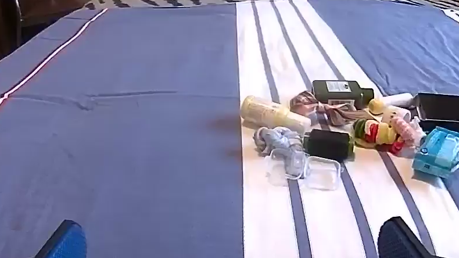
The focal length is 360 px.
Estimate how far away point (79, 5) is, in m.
1.336
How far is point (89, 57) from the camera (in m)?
0.645
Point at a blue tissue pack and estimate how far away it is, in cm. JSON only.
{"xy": [439, 153], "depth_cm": 31.4}
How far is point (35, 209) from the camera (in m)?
0.310
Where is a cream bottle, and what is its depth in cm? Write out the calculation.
Position in the image: (272, 115)
Endpoints: (240, 106), (311, 127)
Span in pixels = √((311 - 240)² + (127 - 106)²) = 74 px
True span ≈ 8.5 cm
Distance = focal length × true span / span in pixels = 360 × 8.5 / 74 = 41.4 cm
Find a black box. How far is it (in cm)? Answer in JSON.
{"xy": [447, 113], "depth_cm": 39.2}
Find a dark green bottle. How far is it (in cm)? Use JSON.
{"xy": [342, 92], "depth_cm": 44.2}
